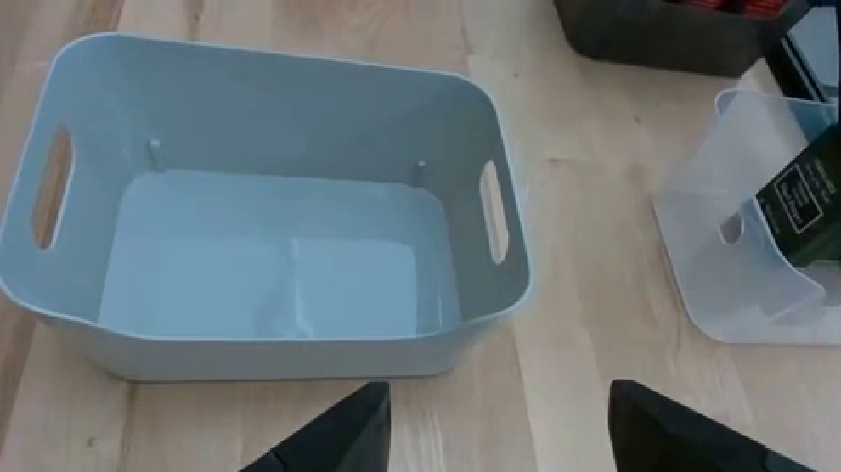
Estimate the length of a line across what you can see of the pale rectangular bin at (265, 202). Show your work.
True size ≈ 19.5 cm
Edge pixels: (11, 193), (527, 254)
Apparent size = √((527 − 11)² + (254 − 193)²) = 520 px
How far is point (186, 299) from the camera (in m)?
0.271
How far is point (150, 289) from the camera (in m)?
0.269
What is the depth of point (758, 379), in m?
0.334
